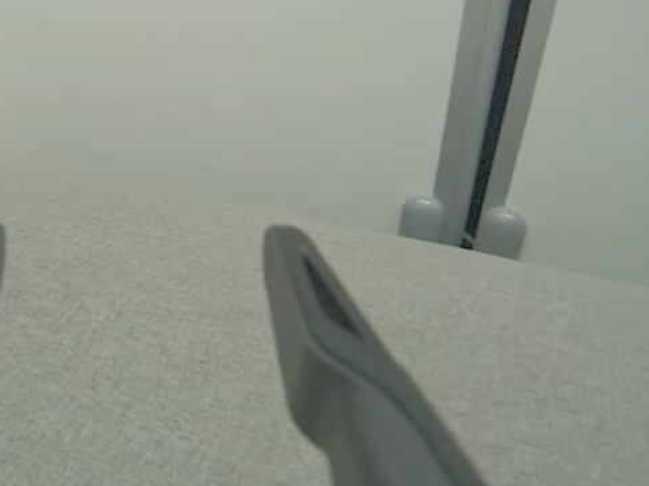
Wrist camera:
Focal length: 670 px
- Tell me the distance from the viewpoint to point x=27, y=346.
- 11.2 inches
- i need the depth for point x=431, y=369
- 12.1 inches
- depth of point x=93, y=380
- 10.7 inches
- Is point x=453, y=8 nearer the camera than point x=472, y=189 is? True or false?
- true
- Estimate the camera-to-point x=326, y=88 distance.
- 25.6 inches
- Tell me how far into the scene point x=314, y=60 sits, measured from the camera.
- 25.1 inches
